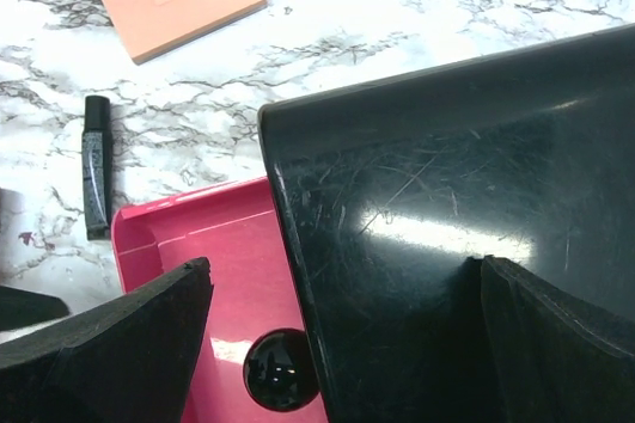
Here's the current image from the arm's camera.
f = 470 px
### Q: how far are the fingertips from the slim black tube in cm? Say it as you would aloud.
Twenty-five centimetres.

